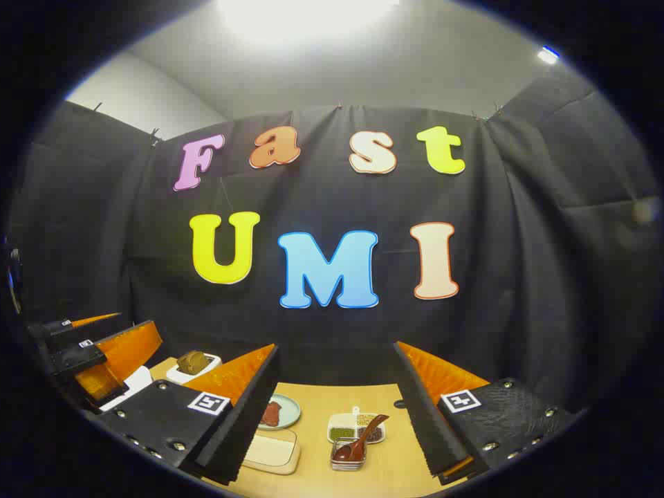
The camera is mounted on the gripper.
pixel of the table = (319, 401)
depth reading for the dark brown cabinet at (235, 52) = Not in the image
